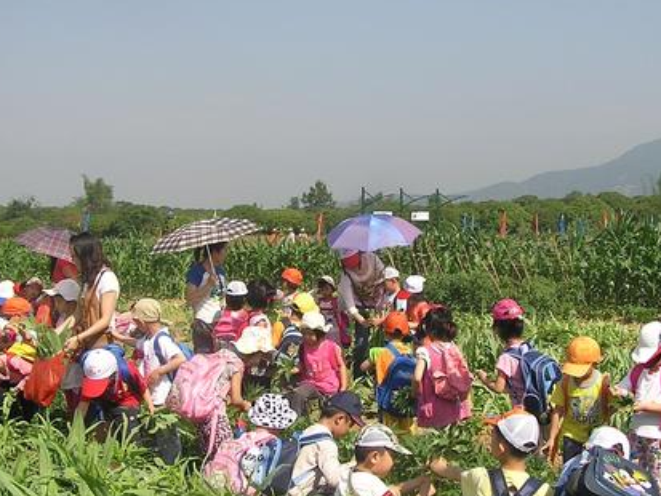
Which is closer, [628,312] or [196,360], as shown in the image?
[196,360]

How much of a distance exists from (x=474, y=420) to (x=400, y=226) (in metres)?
3.21

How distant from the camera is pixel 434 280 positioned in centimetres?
1670

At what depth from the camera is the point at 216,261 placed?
27.0 feet

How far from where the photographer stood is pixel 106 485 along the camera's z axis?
4994 mm

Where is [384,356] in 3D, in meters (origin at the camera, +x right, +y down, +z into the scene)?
(0.44, 0.88, 7.14)

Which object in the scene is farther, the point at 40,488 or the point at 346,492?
the point at 40,488

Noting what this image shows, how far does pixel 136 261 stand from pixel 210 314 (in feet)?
53.0

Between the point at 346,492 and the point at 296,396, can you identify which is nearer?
the point at 346,492

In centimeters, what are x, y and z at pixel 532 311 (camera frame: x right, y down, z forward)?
(299, 94, 1298)

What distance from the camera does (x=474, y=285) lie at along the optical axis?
16.1m

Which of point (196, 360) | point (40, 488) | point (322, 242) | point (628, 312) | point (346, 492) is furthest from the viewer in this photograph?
point (322, 242)

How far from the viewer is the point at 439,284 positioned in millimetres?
16367

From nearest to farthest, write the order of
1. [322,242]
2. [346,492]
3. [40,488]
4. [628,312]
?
[346,492] < [40,488] < [628,312] < [322,242]

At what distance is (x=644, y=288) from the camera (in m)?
16.7

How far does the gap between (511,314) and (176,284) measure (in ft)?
57.2

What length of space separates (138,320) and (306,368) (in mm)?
1422

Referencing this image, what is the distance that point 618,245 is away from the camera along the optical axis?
1723 centimetres

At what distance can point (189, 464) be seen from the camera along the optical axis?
21.7 ft

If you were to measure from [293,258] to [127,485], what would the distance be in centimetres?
1709

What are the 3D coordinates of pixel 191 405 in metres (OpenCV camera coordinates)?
(-0.99, 1.12, 6.33)

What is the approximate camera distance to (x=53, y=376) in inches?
268

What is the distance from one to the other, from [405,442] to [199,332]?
291cm
